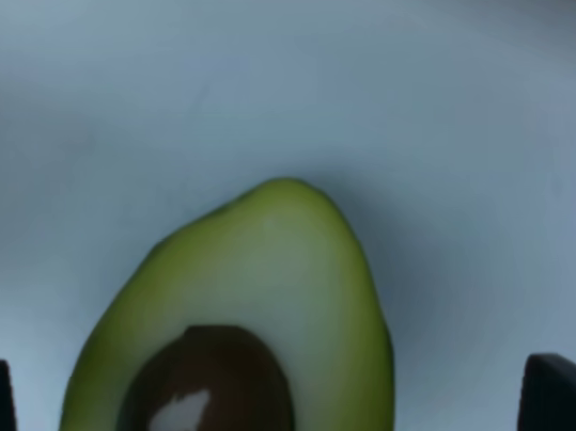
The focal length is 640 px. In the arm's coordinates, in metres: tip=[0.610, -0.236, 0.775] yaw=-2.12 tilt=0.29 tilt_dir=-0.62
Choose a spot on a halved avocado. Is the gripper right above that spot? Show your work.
Halved avocado: at (239, 340)
Spot straight below the gripper: (273, 386)
Offset right in the image ≈ -0.006 m
Offset up in the image ≈ 0.007 m
Image right, in the arm's axes = (cos(yaw), sin(yaw)) = (cos(-2.12), sin(-2.12)) = (-0.522, -0.853)
Image up, in the arm's axes = (-sin(yaw), cos(yaw)) = (0.853, -0.522)
Move = offset right * image right + offset up * image up = -0.006 * (-0.522, -0.853) + 0.007 * (0.853, -0.522) = (0.009, 0.001) m
New position = tip + move = (0.610, -0.236) + (0.009, 0.001) = (0.619, -0.235) m
Distance to move = sqrt(0.009^2 + 0.001^2) = 0.009 m
Lined up (within 0.02 m)? 0.009 < 0.02, so yes
